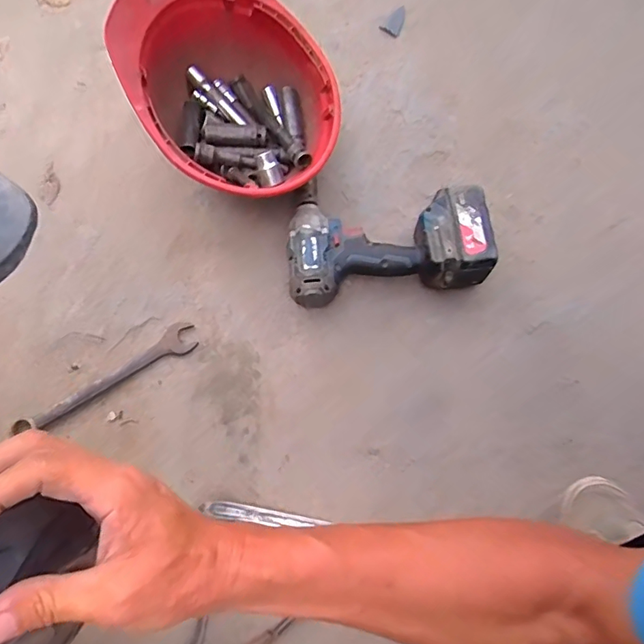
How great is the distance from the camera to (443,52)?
0.929 m

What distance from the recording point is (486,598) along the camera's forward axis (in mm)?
310

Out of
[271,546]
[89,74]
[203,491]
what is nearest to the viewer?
[271,546]

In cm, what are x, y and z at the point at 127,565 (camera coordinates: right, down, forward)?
(-10.0, 12.4, 24.3)

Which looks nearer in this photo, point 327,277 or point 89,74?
point 327,277

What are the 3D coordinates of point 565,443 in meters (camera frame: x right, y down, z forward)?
(0.287, 0.144, 0.601)

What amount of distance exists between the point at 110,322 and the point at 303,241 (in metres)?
0.269

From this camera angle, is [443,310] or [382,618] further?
[443,310]

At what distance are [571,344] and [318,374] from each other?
31.3 cm

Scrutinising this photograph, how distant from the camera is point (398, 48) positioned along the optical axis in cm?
72.3

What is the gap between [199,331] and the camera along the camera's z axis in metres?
0.610

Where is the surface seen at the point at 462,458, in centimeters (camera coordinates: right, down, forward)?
(16.2, 16.0, 58.1)

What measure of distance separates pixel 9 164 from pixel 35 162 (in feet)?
0.118

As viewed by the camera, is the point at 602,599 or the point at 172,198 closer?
the point at 602,599

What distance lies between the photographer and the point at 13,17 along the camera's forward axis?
2.383ft

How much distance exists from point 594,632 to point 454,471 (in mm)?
268

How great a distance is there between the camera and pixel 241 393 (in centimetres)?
59.5

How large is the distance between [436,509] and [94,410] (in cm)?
42.0

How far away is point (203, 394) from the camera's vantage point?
0.591 m

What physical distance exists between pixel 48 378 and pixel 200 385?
7.56 inches

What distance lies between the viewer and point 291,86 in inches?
24.96

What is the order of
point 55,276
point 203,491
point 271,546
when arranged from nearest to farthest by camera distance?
1. point 271,546
2. point 203,491
3. point 55,276

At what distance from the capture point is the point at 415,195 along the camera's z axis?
26.51 inches
